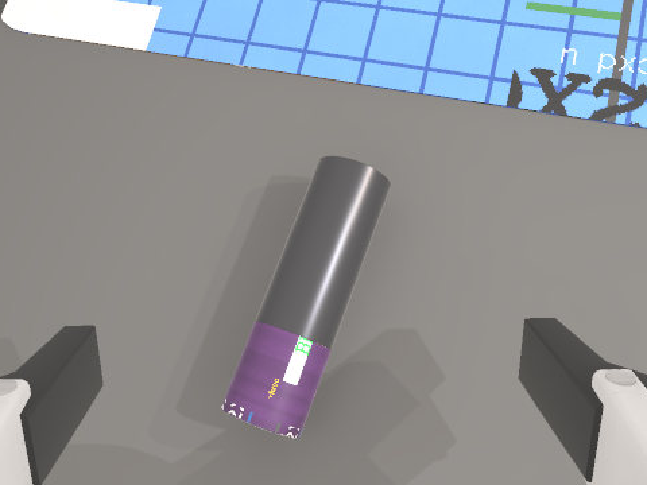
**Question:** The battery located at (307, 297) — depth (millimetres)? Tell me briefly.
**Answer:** Close to 146 mm.

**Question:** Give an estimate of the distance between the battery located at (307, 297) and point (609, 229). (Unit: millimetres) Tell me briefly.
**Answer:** The distance is about 83 mm.

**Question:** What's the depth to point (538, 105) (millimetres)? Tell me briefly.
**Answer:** Point (538, 105) sits about 173 mm away.

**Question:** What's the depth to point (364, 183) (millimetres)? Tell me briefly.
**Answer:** 153 mm or so.

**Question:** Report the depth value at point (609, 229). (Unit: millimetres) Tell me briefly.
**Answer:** Maybe 162 mm.

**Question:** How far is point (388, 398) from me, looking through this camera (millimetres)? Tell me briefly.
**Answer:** About 157 mm.

